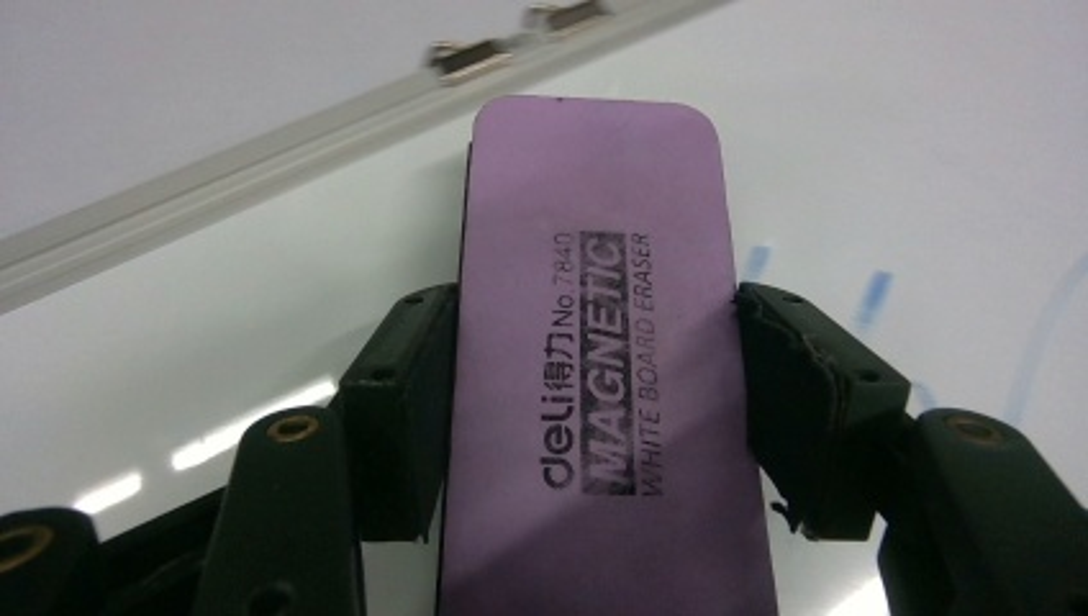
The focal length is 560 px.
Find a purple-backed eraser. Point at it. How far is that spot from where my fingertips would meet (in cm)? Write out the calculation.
Where the fingertips would meet: at (591, 345), depth ≈ 11.4 cm
Purple-backed eraser: at (606, 522), depth ≈ 7.7 cm
Forward = object depth - fingertip depth = 7.7 - 11.4 = -3.7 cm
Right of the fingertips ≈ -0.1 cm
Down from the fingertips ≈ 2.2 cm
Straight-line distance = √(forward² + right² + down²) = √((-3.7)² + (-0.1)² + 2.2²) = 4.3 cm
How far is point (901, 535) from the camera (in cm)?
6.3
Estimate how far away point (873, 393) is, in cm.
6.5
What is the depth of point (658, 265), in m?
0.09
